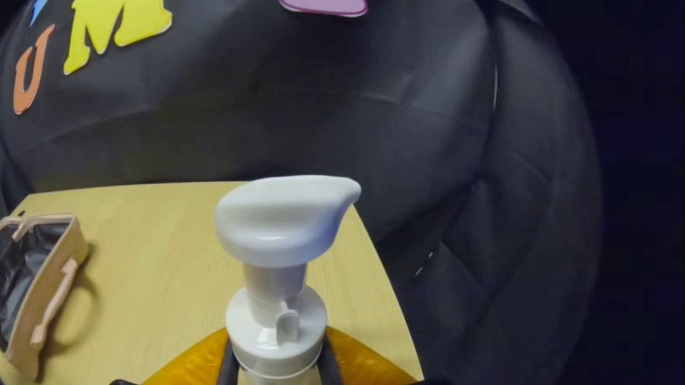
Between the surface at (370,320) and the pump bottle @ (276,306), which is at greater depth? the surface at (370,320)
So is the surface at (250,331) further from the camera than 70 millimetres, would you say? yep
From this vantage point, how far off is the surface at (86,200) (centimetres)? 44.2 centimetres
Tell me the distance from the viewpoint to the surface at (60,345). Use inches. 5.9 inches
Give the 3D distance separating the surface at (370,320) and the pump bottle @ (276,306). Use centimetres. 24.4 centimetres
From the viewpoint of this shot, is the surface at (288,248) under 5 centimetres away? nope
